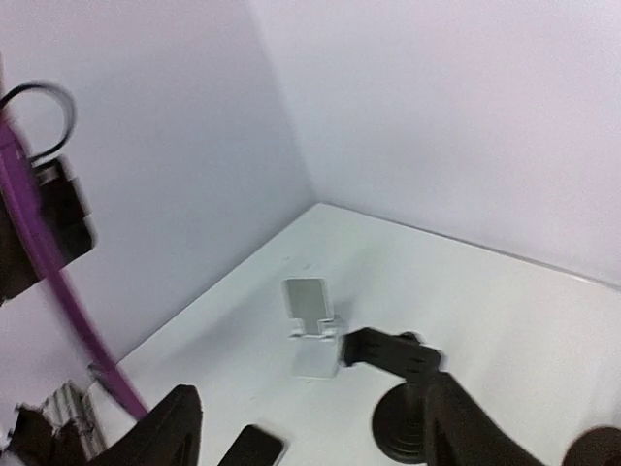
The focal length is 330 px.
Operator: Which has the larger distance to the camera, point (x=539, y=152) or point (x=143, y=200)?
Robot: Point (x=143, y=200).
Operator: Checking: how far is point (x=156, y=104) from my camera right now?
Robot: 54.8cm.
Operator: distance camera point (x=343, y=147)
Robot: 69.7cm.
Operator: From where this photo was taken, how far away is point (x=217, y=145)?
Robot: 65.8cm.
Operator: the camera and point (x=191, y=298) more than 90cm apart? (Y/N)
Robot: N.
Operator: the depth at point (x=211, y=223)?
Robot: 69.0cm.
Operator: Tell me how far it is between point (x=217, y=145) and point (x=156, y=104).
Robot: 15.7cm.
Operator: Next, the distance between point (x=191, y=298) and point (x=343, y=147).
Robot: 46.5cm.
